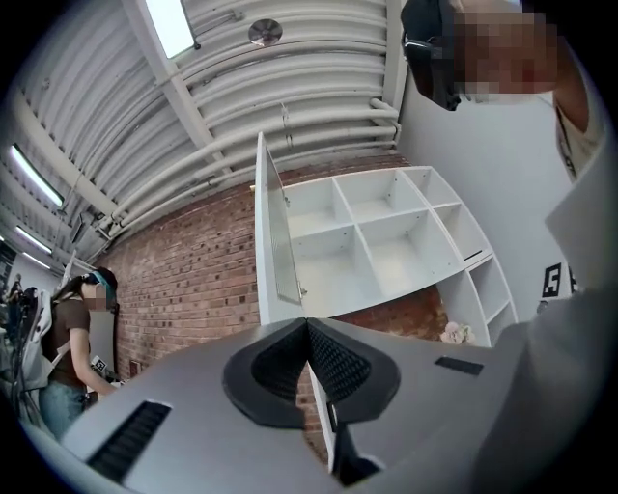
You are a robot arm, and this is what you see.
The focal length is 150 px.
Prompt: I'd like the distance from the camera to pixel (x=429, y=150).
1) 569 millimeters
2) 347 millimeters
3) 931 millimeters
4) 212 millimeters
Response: 3

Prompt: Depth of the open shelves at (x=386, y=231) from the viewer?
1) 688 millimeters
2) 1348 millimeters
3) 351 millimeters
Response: 1

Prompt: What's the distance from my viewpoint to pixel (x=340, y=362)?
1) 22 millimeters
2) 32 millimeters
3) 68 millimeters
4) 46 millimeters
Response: 3

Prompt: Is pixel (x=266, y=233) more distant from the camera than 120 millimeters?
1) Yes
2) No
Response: 1

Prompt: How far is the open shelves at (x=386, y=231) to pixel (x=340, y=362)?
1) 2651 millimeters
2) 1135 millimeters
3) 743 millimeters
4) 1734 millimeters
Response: 3

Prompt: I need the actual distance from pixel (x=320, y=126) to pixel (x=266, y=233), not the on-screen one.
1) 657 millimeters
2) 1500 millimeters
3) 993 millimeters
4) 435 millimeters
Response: 2

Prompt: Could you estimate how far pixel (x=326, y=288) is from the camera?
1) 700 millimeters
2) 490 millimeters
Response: 1

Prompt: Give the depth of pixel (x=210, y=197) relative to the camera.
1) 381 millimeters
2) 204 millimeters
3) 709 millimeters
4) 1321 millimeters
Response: 4

